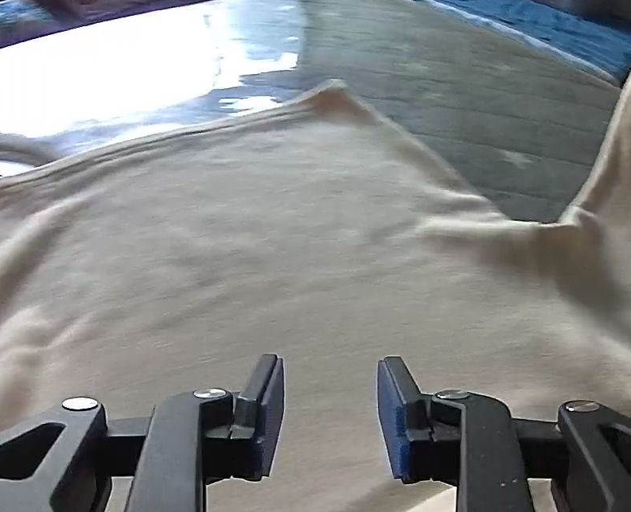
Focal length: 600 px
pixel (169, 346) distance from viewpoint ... 23.5 cm.
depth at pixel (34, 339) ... 23.2 cm.
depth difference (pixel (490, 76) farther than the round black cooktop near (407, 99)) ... Not found.
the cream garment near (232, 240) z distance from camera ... 29.0 cm.
